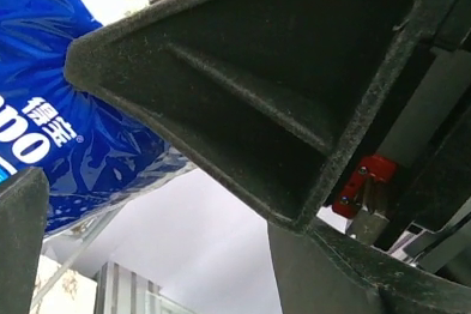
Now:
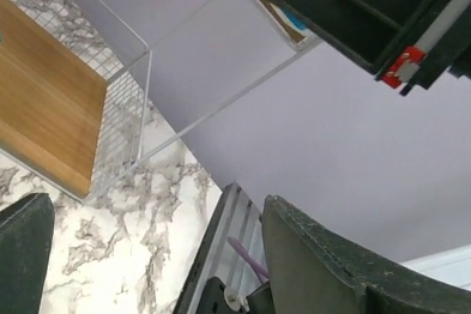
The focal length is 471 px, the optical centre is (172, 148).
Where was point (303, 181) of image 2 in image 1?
[179, 237]
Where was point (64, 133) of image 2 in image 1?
out of view
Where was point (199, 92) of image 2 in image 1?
hidden
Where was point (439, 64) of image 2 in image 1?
moved
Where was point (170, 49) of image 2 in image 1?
out of view
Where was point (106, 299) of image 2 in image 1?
out of view
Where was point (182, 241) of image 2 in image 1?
out of view
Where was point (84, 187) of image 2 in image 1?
out of view
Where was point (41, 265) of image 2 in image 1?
on the gripper
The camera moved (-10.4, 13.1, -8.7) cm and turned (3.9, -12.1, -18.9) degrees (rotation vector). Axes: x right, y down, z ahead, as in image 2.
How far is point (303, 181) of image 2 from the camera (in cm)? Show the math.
Match in image 1: (179, 237)
Lens distortion: small
Without the rotation = (179, 237) rotated by (-3.9, 12.1, 18.9) degrees = (243, 286)
Shift in y = 286 - 181 = 105 px
Pixels from centre = 286 - 148 = 138 px
Depth = (focal length * move down - pixels from centre * move ahead) / shift = (471 * 13.1 - 138 * (-8.7)) / 105 = (6170.1 - (-1200.6)) / 105 = 7370.7 / 105 = 70.2 cm
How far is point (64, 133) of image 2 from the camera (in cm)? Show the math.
Match in image 1: out of view, so can't triangulate
Estimated depth ≈ 46.6 cm
